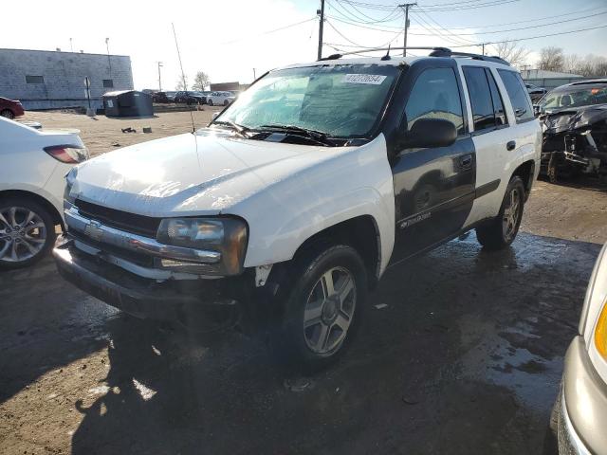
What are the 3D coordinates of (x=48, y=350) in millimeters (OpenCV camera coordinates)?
(-1773, 855, 3201)

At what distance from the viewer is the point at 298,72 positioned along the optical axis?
12.8 ft

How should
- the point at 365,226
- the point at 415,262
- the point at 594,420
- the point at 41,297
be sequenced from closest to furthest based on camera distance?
the point at 594,420
the point at 365,226
the point at 41,297
the point at 415,262

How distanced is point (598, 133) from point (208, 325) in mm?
8562

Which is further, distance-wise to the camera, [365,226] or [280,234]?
[365,226]

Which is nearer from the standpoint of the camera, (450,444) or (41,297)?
(450,444)

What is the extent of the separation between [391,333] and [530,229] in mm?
3684

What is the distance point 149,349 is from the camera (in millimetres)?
3178

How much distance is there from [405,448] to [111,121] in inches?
1103

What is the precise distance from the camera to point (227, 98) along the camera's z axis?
51781 millimetres

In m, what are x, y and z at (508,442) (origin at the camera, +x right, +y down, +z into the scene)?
(1.06, 1.11, 2.38)

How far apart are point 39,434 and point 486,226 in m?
4.35

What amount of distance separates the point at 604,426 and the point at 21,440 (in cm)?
262

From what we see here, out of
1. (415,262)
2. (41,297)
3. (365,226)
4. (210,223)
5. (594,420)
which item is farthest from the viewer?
(415,262)

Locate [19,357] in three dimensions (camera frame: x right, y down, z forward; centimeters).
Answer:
(-191, 88, 310)

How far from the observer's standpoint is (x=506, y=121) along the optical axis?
4.50 metres

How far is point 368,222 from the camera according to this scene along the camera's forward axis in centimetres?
297

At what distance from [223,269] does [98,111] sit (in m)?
39.4

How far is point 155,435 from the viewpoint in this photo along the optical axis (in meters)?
2.40

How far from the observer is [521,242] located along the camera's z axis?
5609 mm

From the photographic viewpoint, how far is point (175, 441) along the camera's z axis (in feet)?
7.73

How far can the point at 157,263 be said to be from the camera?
240 centimetres

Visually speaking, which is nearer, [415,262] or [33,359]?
[33,359]
